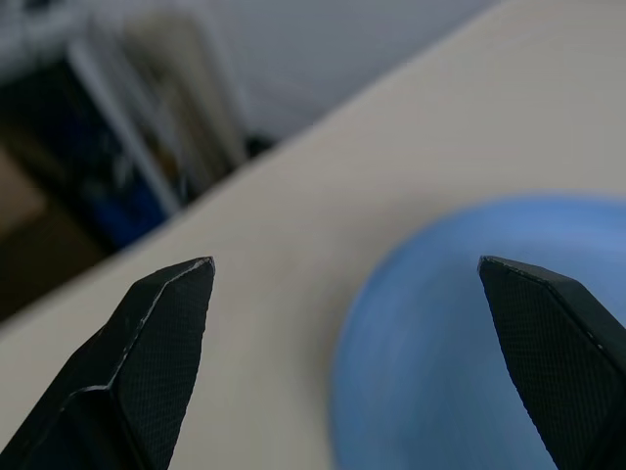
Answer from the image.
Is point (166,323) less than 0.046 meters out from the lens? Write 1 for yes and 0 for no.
0
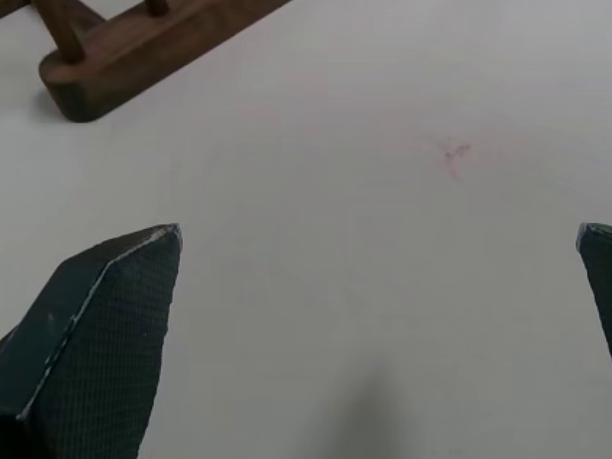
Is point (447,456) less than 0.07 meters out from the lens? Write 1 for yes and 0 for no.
0
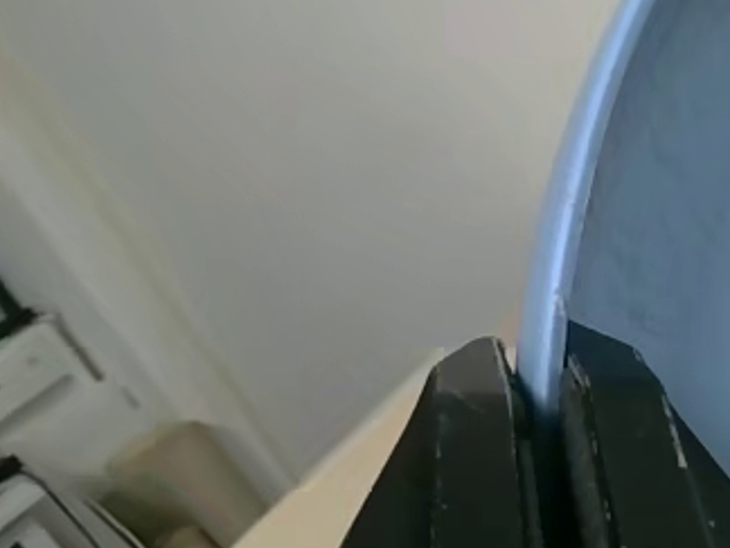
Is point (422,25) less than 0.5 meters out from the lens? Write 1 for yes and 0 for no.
0
